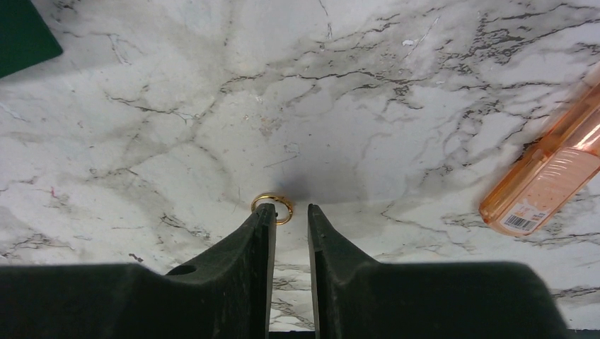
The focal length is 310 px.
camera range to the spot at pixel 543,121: 0.125 m
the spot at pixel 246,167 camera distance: 0.147 m
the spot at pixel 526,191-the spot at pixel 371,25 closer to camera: the spot at pixel 371,25
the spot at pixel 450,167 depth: 0.141 m
